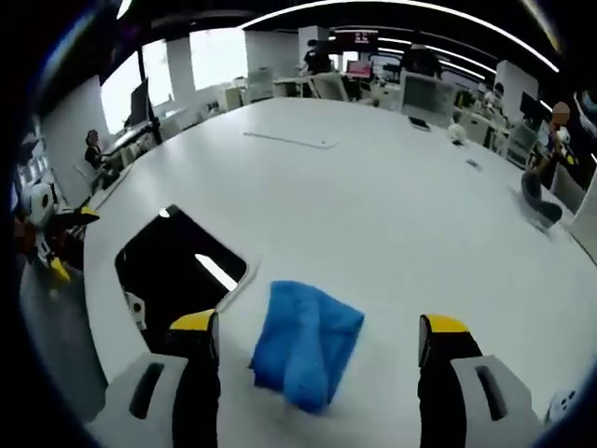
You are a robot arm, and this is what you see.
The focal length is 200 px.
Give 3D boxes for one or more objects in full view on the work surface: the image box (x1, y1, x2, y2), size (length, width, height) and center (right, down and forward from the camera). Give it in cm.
1. blue cloth: [250, 281, 364, 413]; [10.1, 8.4, 3.7]; [0.1, 9.5, 13.6] cm

